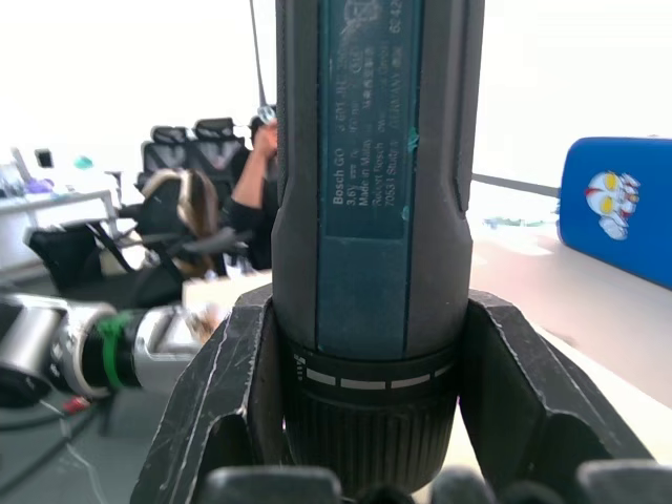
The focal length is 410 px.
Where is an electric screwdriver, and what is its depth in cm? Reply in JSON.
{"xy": [379, 74], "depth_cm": 6.1}
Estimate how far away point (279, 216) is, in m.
0.072
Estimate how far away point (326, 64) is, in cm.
6.2
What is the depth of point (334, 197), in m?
0.065
